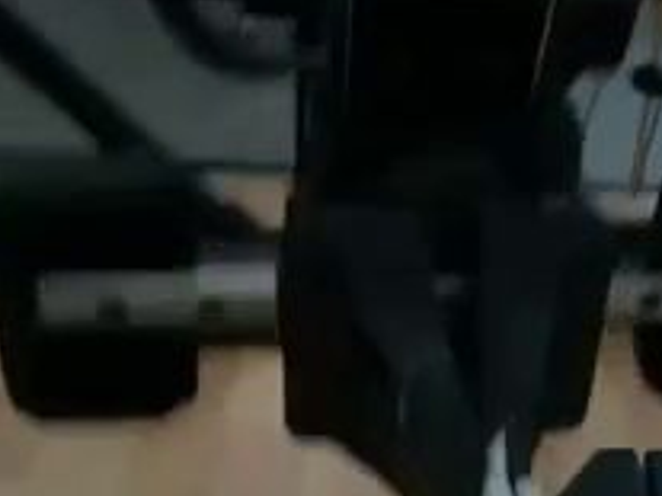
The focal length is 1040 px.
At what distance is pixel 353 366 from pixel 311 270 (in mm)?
21

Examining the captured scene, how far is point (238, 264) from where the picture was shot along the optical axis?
23.6cm

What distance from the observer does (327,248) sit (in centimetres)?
21.1

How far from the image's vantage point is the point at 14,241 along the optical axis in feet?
0.723

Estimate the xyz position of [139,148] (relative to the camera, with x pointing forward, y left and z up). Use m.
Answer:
(0.627, 0.105, 0.055)

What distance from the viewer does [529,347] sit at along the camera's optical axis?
0.196m

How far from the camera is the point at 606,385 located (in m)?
0.587

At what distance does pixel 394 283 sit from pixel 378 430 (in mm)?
29

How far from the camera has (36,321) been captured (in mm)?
231

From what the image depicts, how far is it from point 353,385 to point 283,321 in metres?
0.020

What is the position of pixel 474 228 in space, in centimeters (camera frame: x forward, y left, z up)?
(23.1, -3.2, 0.4)

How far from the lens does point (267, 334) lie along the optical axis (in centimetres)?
24.3

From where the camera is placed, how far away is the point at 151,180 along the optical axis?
0.731 ft

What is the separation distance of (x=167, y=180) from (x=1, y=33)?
41.0 centimetres

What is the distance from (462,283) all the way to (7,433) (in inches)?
14.96

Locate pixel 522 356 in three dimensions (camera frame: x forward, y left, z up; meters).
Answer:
(0.194, -0.037, -0.021)

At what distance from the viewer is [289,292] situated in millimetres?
218
